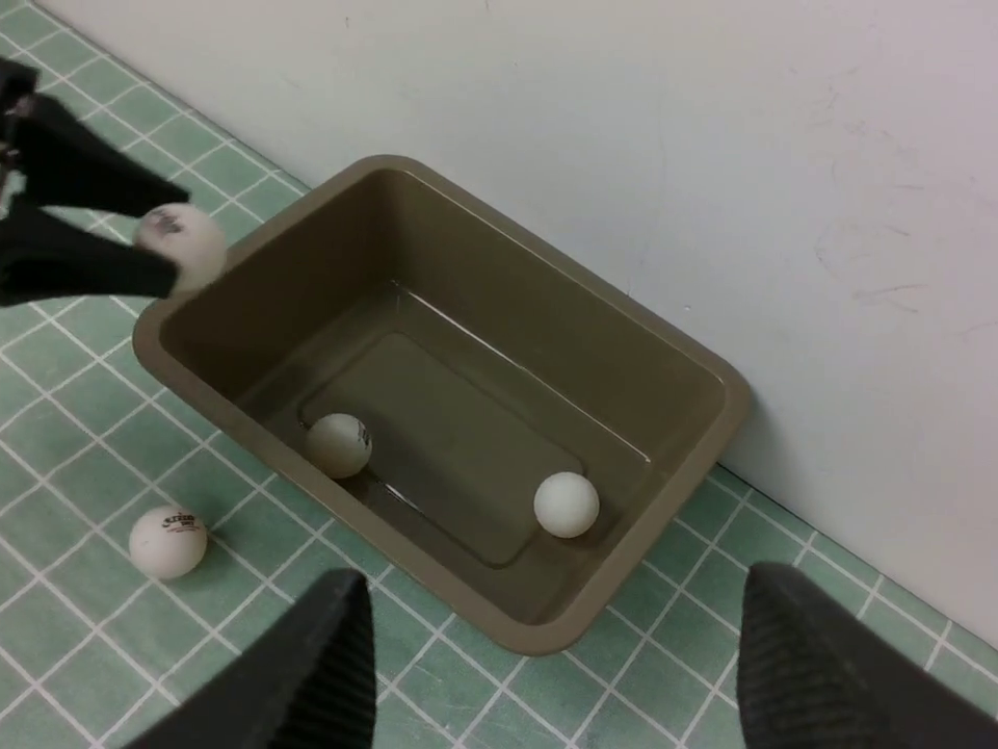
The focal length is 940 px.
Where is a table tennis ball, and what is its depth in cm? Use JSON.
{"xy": [168, 534], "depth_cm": 51.6}
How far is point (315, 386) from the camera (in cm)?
62.8
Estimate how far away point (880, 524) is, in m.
0.59
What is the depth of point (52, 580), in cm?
53.1
